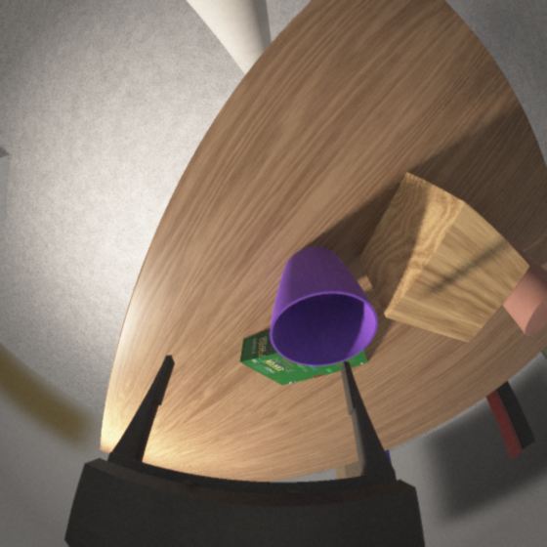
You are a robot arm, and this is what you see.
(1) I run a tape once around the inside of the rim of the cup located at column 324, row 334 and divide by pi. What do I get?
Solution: 6 centimetres
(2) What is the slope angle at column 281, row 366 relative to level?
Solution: 16°
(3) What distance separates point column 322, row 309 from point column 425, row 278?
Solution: 9 centimetres
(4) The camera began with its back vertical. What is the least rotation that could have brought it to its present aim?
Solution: 56°
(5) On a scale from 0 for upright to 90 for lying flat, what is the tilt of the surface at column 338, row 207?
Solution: 90°
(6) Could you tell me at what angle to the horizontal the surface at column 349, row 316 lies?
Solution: 82°
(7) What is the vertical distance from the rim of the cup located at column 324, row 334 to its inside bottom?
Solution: 6 centimetres
